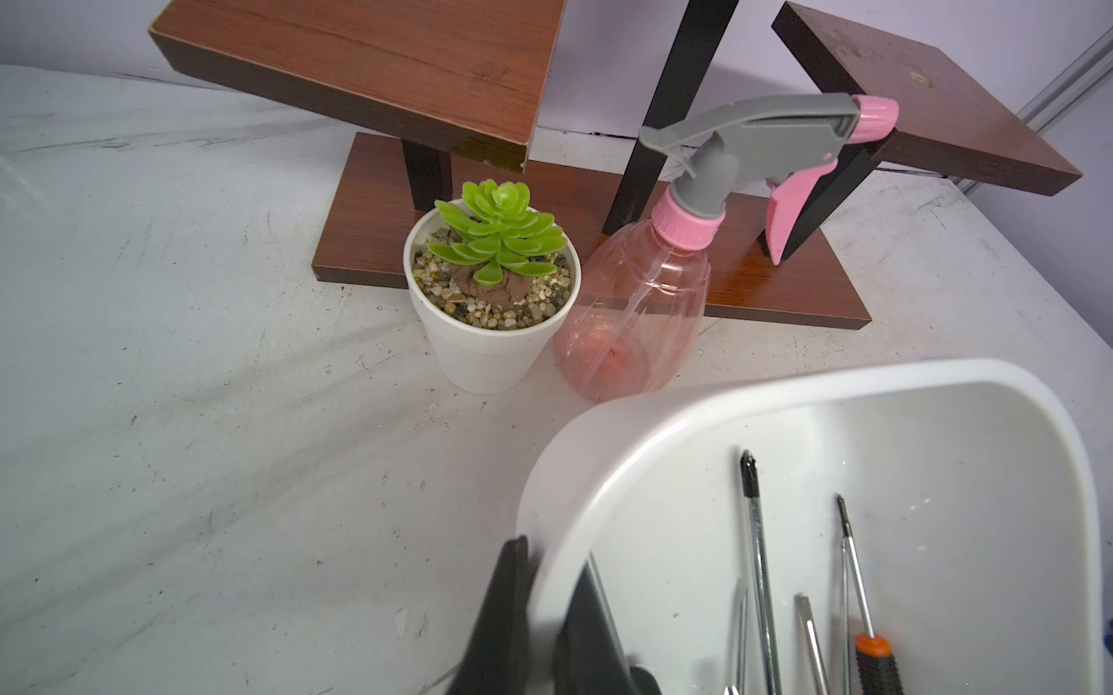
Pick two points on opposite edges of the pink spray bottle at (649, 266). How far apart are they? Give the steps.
Actual size ≈ 18.4 cm
Edges: (561, 371), (795, 95)
Size in pixels = √((795 − 561)² + (371 − 95)²) = 362 px
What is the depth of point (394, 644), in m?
0.19
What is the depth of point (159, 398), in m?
0.22
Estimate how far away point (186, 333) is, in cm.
24.3
